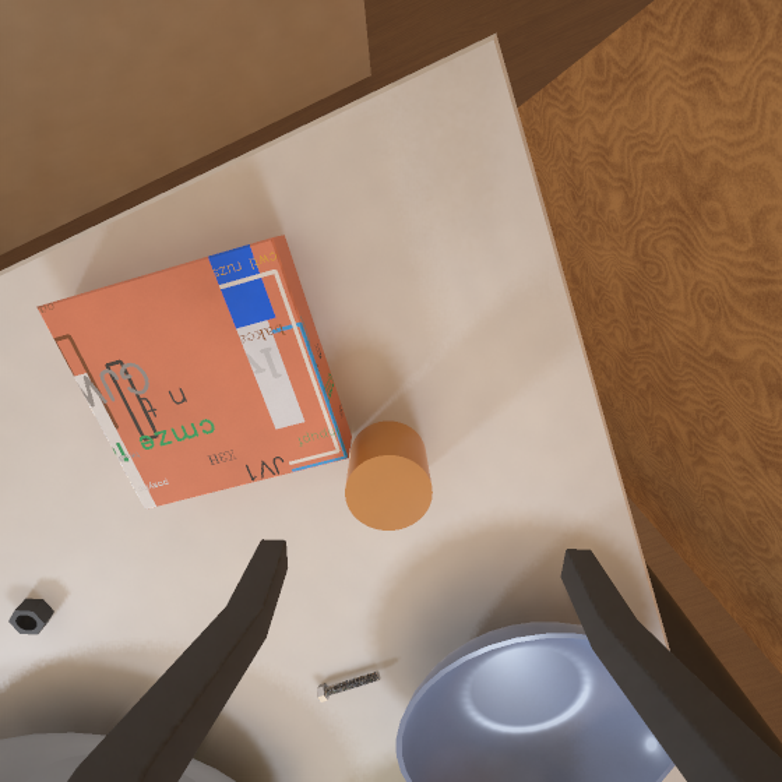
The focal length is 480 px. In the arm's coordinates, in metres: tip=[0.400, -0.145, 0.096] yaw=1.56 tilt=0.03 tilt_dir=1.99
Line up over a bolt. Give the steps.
Bolt: at (345, 686)
Spot straight below the gripper: (415, 480)
Error right in the image ≈ -0.031 m
Error up in the image ≈ -0.151 m
Image right, in the arm's axes = (cos(yaw), sin(yaw)) = (cos(1.56), sin(1.56)) = (0.011, 1.000)
Image up, in the arm's axes = (-sin(yaw), cos(yaw)) = (-1.000, 0.011)
Move = error right * image right + error up * image up = -0.031 * (0.011, 1.000) + (-0.151) * (-1.000, 0.011) = (0.151, -0.033) m
Goal = tip + move = (0.400, -0.145) + (0.151, -0.033) = (0.551, -0.178) m
Length of the move = sqrt(0.151^2 + (-0.033)^2) = 0.155 m
Lined up already (within 0.02 m)? 0.155 >= 0.02, so no
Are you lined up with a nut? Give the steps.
Nut: at (31, 616)
Spot straight below the gripper: (415, 480)
Error right in the image ≈ -0.194 m
Error up in the image ≈ -0.100 m
Image right, in the arm's axes = (cos(yaw), sin(yaw)) = (cos(1.56), sin(1.56)) = (0.011, 1.000)
Image up, in the arm's axes = (-sin(yaw), cos(yaw)) = (-1.000, 0.011)
Move = error right * image right + error up * image up = -0.194 * (0.011, 1.000) + (-0.100) * (-1.000, 0.011) = (0.098, -0.195) m
Goal = tip + move = (0.400, -0.145) + (0.098, -0.195) = (0.498, -0.340) m
Length of the move = sqrt(0.098^2 + (-0.195)^2) = 0.218 m
Lined up (within 0.02 m)? 0.218 >= 0.02, so no
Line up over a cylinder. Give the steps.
Cylinder: at (388, 476)
Spot straight below the gripper: (415, 480)
Error right in the image ≈ -0.011 m
Error up in the image ≈ 0.002 m
Image right, in the arm's axes = (cos(yaw), sin(yaw)) = (cos(1.56), sin(1.56)) = (0.011, 1.000)
Image up, in the arm's axes = (-sin(yaw), cos(yaw)) = (-1.000, 0.011)
Move = error right * image right + error up * image up = -0.011 * (0.011, 1.000) + 0.002 * (-1.000, 0.011) = (-0.002, -0.011) m
Goal = tip + move = (0.400, -0.145) + (-0.002, -0.011) = (0.398, -0.156) m
Length of the move = sqrt((-0.002)^2 + (-0.011)^2) = 0.011 m
Lined up already (within 0.02 m)? 0.011 < 0.02, so yes
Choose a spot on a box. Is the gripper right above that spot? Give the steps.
Box: at (205, 373)
Spot straight below the gripper: (415, 480)
Error right in the image ≈ -0.083 m
Error up in the image ≈ 0.040 m
Image right, in the arm's axes = (cos(yaw), sin(yaw)) = (cos(1.56), sin(1.56)) = (0.011, 1.000)
Image up, in the arm's axes = (-sin(yaw), cos(yaw)) = (-1.000, 0.011)
Move = error right * image right + error up * image up = -0.083 * (0.011, 1.000) + 0.040 * (-1.000, 0.011) = (-0.041, -0.083) m
Goal = tip + move = (0.400, -0.145) + (-0.041, -0.083) = (0.359, -0.228) m
Length of the move = sqrt((-0.041)^2 + (-0.083)^2) = 0.093 m
Lined up (within 0.02 m)? 0.093 >= 0.02, so no
